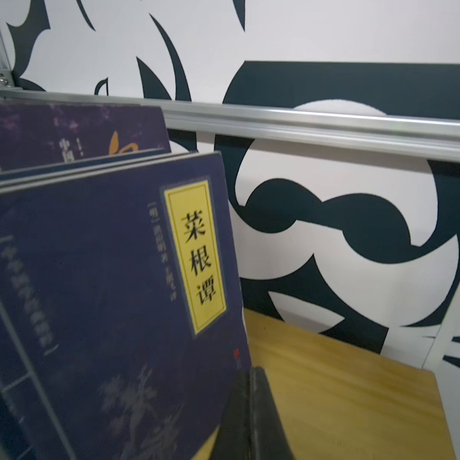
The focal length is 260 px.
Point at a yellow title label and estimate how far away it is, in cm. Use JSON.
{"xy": [187, 198], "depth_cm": 15.1}
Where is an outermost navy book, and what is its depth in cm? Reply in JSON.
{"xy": [79, 261], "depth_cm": 11.9}
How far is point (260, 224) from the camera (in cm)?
37.7
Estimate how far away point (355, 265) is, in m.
0.339
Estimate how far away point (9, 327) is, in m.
0.106
